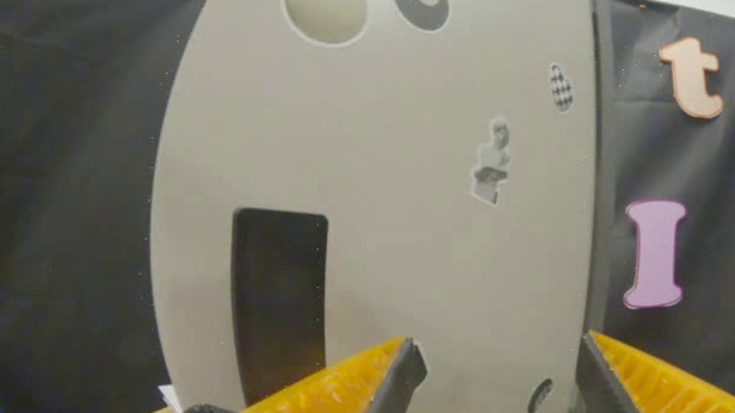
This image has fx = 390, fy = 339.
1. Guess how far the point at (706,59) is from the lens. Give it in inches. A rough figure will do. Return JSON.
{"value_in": 24}
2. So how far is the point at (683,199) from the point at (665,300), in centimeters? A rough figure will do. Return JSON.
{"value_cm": 27}
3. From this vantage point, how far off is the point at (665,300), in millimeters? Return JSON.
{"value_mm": 641}
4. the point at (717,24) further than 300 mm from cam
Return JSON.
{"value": true}
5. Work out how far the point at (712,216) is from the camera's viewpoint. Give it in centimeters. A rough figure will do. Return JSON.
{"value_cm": 60}
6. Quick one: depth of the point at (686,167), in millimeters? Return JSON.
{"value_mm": 636}
